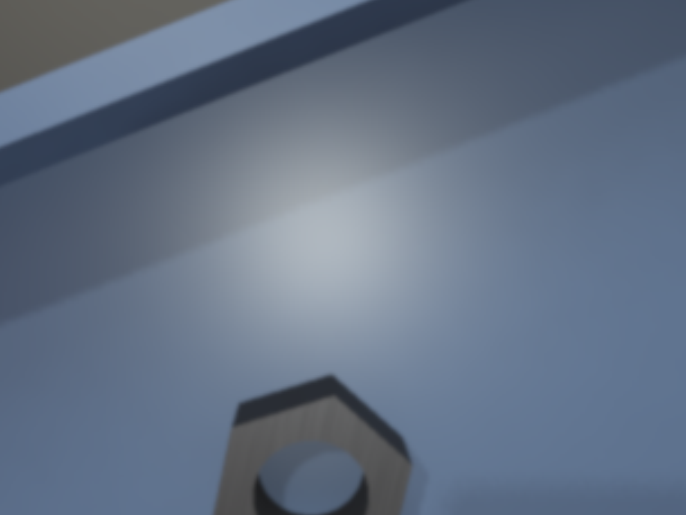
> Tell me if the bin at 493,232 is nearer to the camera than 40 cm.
Yes.
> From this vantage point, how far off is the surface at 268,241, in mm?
~204 mm.
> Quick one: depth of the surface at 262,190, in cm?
~20.3 cm.
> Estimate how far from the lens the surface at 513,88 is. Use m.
~0.202 m.
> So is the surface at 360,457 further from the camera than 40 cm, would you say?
No.
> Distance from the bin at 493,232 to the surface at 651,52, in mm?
~51 mm.
